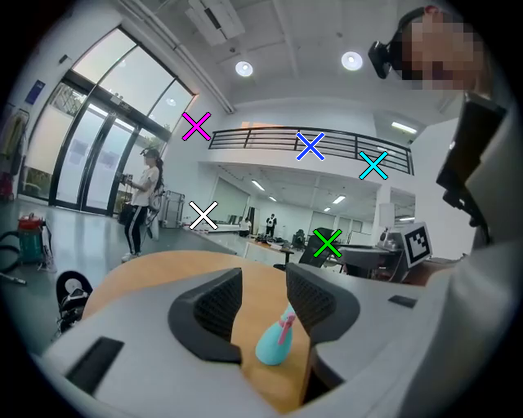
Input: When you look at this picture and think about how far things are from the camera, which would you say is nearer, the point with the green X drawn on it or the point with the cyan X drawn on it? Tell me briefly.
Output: Going with the point with the green X drawn on it.
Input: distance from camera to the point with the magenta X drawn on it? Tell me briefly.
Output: It's about 3.24 m away.
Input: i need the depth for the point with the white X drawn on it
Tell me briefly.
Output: Close to 4.46 m.
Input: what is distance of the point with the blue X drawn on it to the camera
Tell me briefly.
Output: I'd say 2.75 m.
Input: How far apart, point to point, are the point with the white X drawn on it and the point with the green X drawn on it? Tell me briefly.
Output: Just about 4.33 m.
